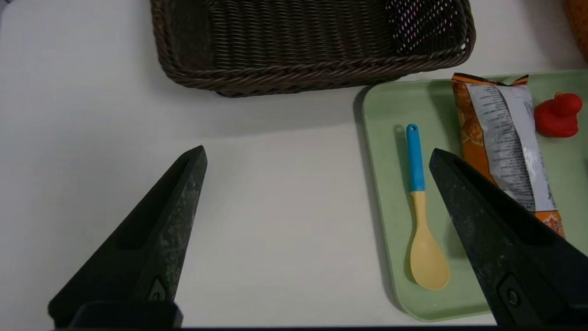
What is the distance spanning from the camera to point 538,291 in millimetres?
68

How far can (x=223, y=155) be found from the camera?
13.70 inches

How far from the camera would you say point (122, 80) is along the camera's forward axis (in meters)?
0.367

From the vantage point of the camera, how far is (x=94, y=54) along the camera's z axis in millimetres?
374

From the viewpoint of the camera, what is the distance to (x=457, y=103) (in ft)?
1.151

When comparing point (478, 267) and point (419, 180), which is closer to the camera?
point (478, 267)

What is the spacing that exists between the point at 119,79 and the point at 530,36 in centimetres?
55.7

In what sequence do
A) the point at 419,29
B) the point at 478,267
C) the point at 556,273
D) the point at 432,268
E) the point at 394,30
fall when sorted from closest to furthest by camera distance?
the point at 556,273 < the point at 478,267 < the point at 432,268 < the point at 419,29 < the point at 394,30

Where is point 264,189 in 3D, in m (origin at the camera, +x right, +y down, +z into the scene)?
(-0.033, 0.027, 0.340)

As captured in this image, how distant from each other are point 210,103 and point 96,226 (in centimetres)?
18.3

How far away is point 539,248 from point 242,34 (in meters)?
0.378

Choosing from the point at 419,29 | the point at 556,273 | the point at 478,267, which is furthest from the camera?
the point at 419,29

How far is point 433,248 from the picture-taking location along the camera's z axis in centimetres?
32.4

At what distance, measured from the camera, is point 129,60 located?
37.5 cm

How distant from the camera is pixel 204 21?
36.8 centimetres

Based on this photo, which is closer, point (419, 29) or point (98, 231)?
point (98, 231)

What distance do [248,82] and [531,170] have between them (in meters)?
0.289

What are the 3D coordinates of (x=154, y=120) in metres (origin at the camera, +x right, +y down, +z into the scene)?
(-0.165, -0.053, 0.355)

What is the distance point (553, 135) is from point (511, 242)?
0.390 m

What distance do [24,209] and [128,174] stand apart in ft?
0.360

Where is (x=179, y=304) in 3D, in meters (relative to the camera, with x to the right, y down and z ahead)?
(-0.116, 0.141, 0.303)

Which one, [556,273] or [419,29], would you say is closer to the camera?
[556,273]

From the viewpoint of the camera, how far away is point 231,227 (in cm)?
32.6
